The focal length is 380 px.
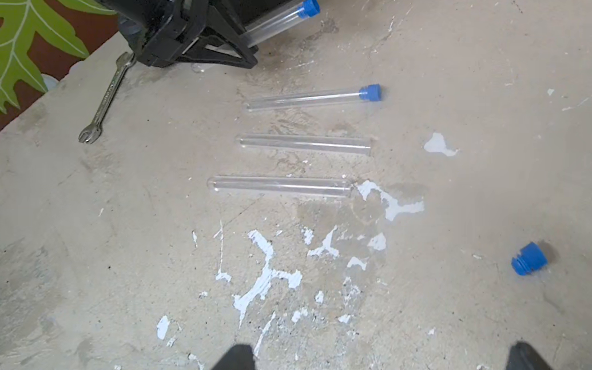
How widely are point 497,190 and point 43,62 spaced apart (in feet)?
2.297

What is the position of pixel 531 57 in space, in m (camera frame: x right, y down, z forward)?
(0.225, -0.114, 0.323)

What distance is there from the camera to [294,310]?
31.6cm

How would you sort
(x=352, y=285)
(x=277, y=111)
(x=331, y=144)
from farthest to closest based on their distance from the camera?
(x=277, y=111) → (x=331, y=144) → (x=352, y=285)

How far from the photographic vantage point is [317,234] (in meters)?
0.339

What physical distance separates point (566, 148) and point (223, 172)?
1.063 feet

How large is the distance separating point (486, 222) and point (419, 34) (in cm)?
22.2

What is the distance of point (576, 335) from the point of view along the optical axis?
221 mm

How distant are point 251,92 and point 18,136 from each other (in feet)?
1.167

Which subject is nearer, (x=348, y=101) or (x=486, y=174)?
(x=486, y=174)

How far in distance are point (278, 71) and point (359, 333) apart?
29.6 cm

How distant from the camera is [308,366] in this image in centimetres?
29.2

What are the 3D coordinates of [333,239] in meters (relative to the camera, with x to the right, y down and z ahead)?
(0.034, 0.042, 0.330)

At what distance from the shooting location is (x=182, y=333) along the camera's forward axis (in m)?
0.352

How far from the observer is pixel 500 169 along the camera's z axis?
28.9 centimetres

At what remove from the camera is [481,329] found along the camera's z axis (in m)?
0.248

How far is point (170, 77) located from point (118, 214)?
18.5cm

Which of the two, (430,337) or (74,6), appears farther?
(74,6)

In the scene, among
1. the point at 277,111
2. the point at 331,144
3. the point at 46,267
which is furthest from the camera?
the point at 46,267

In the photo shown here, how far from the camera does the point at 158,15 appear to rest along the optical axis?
0.356 metres

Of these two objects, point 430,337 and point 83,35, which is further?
point 83,35

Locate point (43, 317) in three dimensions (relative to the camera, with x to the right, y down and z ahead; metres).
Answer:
(-0.226, 0.111, 0.427)

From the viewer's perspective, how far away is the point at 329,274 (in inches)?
12.48
